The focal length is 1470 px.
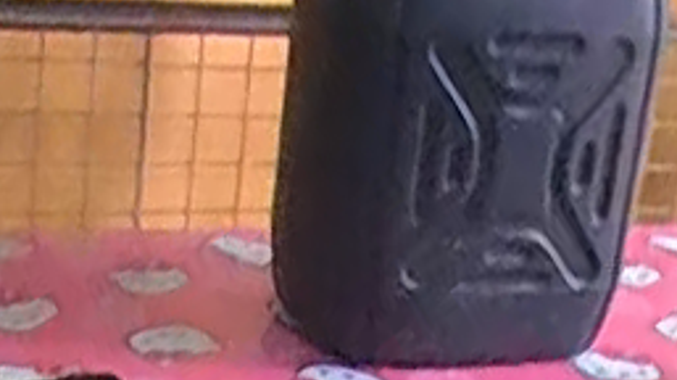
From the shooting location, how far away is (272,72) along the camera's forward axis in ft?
5.151

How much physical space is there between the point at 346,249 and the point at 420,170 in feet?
0.380

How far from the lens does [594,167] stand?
4.214 ft

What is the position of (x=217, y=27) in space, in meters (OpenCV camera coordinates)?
(-0.129, -0.172, 1.561)

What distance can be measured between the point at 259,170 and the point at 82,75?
0.735 ft

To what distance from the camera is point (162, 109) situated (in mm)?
1548

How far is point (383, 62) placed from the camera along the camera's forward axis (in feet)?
3.992

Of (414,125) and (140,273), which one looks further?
(140,273)

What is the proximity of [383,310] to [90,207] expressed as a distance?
19.24 inches

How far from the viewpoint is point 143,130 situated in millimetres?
1566

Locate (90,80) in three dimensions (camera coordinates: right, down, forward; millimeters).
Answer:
(-259, -114, 1526)

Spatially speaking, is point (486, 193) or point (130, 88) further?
point (130, 88)

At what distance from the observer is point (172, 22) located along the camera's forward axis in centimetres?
154.6

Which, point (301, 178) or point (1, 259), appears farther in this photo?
point (1, 259)

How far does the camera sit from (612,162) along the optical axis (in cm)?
129.0

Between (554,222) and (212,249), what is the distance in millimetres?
385

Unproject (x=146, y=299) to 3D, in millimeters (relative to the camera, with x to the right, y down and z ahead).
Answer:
(-190, 108, 1449)

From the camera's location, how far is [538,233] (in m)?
1.276

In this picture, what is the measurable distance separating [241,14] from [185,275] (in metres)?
0.303

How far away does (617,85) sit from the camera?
1260 millimetres

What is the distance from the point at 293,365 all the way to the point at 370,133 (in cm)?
21.1
